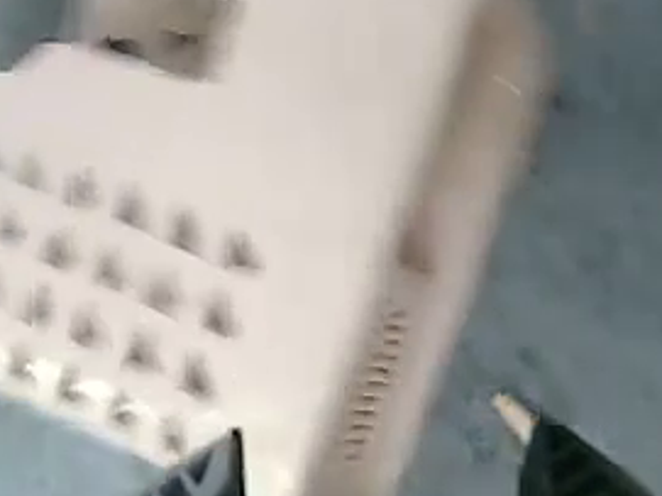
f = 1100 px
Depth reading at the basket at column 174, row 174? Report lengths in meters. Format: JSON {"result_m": 0.270}
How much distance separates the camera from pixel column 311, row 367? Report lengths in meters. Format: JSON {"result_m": 0.250}
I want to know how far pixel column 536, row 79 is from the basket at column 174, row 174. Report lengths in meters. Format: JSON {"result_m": 0.106}
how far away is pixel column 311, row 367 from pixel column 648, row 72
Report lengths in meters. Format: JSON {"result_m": 0.127}
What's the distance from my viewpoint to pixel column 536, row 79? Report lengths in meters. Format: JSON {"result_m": 0.308}
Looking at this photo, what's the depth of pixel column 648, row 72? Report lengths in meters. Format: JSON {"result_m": 0.300}
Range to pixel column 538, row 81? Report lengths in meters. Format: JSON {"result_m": 0.310}
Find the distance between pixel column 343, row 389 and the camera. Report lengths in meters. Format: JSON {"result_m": 0.250}
